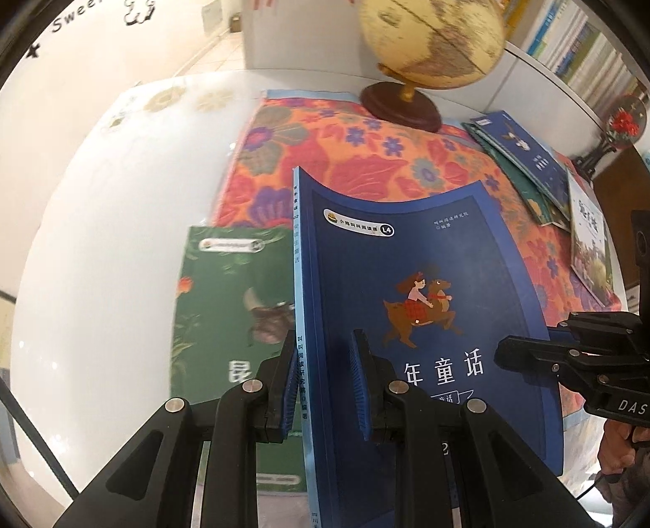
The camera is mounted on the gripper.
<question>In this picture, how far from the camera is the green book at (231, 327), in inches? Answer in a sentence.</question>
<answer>The distance from the camera to the green book at (231, 327) is 7.4 in.</answer>
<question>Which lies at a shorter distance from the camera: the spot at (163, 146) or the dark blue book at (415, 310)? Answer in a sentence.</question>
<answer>Between the spot at (163, 146) and the dark blue book at (415, 310), the one closer to the camera is the dark blue book at (415, 310).</answer>
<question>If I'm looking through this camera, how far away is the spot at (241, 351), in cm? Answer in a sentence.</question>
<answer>The z-distance from the camera to the spot at (241, 351) is 18.1 cm.</answer>
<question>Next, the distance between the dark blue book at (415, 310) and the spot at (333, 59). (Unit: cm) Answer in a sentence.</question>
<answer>The distance of the dark blue book at (415, 310) from the spot at (333, 59) is about 45.4 cm.</answer>
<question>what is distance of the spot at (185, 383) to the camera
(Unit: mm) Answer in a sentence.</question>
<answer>Seen from the camera, the spot at (185, 383) lies at a depth of 164 mm.</answer>
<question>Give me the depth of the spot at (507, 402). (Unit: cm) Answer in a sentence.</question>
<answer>The camera sees the spot at (507, 402) at a depth of 10.7 cm.</answer>
